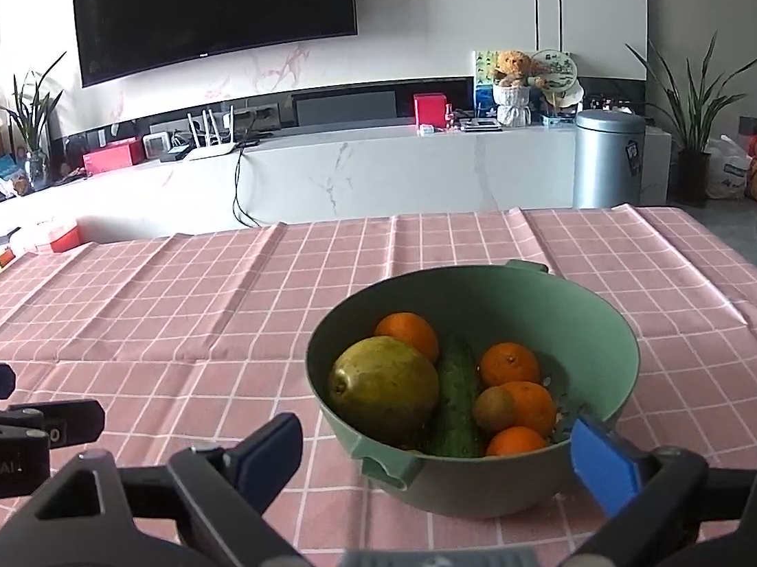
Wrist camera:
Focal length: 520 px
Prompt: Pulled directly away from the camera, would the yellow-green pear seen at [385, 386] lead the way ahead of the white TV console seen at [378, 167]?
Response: No

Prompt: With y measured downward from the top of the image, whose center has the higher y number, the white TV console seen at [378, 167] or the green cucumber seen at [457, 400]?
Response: The green cucumber

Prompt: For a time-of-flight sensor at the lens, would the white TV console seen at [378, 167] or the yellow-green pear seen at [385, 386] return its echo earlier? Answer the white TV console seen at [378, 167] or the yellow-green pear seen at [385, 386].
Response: The yellow-green pear

